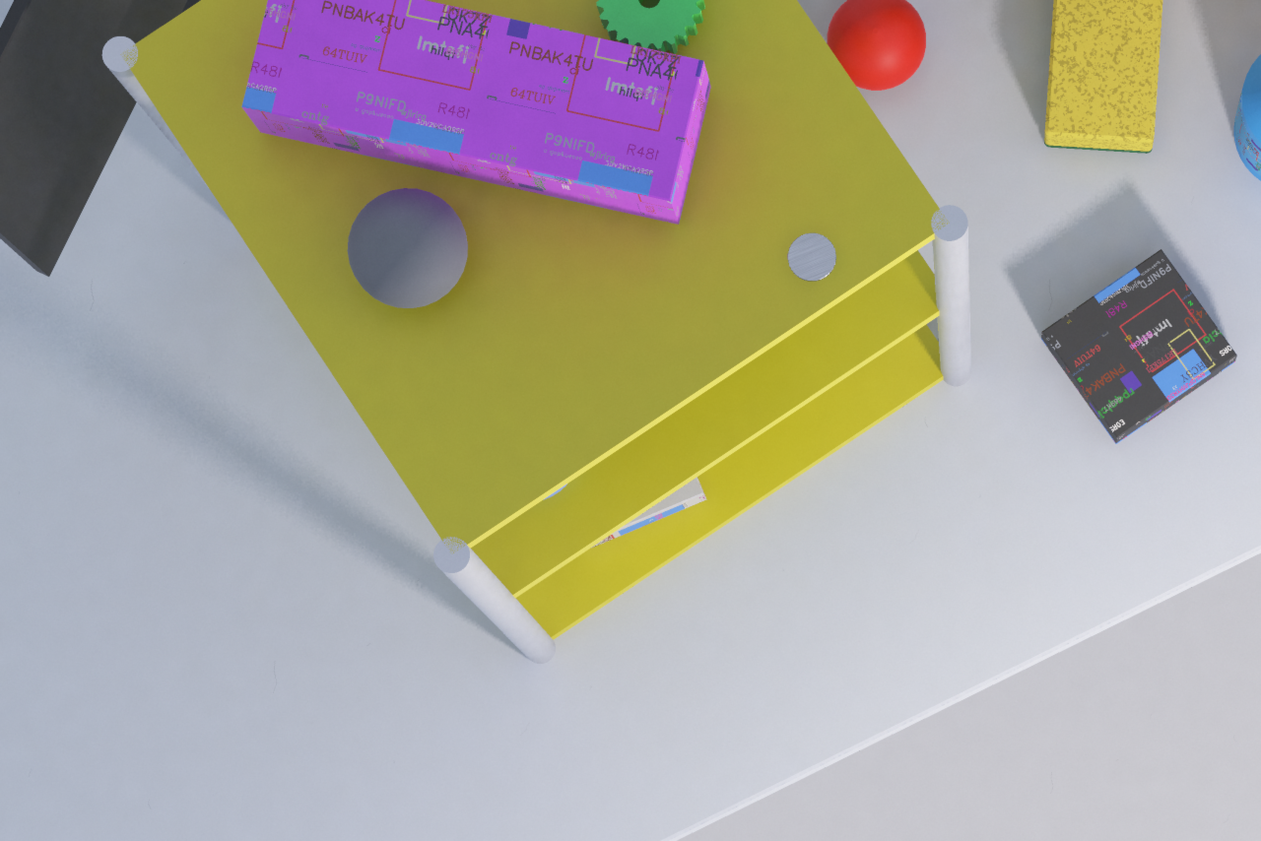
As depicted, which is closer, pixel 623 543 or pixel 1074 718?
pixel 623 543

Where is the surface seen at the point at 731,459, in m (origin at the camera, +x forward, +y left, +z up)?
(3.114, -0.057, -0.022)

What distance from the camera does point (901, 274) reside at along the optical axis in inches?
112.84

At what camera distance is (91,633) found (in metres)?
3.141

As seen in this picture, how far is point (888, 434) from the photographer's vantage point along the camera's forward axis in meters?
3.126

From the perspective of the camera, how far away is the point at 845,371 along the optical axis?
2861 millimetres

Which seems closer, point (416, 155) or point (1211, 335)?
point (416, 155)

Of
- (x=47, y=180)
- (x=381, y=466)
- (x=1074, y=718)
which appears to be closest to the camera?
(x=47, y=180)

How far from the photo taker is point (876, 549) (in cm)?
311.8

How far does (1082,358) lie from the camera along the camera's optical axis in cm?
309.4

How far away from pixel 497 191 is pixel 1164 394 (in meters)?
0.594

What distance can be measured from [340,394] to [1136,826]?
1.028m

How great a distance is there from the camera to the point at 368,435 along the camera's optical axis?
10.319 ft

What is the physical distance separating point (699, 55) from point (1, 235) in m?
0.458

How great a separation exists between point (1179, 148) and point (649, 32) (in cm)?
60.8

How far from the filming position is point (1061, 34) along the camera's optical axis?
10.199 ft

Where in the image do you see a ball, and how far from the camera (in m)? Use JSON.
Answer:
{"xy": [878, 41], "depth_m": 3.098}

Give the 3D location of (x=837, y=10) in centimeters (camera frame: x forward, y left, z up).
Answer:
(312.2, -11.8, 23.3)
